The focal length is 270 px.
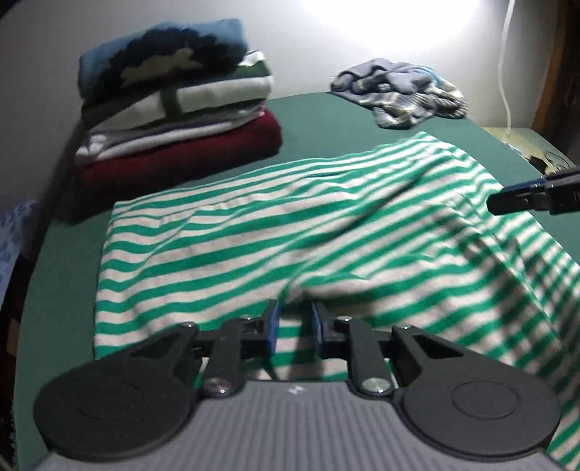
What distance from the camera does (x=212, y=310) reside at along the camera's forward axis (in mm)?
176

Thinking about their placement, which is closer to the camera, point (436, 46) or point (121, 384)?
point (121, 384)

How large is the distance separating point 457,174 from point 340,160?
0.478 ft

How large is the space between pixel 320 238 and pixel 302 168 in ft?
0.360

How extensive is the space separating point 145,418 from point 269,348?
6.4cm

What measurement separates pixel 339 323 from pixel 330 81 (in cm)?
54.0

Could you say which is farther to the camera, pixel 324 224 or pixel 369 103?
pixel 369 103

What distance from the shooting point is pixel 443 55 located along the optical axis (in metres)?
0.523

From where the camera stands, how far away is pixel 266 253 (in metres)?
0.208

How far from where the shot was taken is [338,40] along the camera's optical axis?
43.7cm

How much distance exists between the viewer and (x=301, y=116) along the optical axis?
1.342 feet

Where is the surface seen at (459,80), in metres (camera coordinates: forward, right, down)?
(0.598, 0.477, -0.479)

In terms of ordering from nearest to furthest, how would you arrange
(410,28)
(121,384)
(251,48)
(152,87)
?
(121,384) → (152,87) → (251,48) → (410,28)

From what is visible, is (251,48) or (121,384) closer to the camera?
(121,384)

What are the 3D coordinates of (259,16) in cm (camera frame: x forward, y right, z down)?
(35.4, -7.2, -39.9)

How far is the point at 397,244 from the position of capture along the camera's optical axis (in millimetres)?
206

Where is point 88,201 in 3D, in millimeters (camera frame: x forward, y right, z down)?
(260, -264, -49)

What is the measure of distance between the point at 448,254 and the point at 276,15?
0.481 m

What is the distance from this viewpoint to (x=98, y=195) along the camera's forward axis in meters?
0.242

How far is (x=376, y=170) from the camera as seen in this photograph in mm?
282

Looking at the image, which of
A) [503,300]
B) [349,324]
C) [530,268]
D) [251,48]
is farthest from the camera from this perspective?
[251,48]

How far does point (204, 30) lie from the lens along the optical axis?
0.202m

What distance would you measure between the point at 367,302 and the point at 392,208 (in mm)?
111
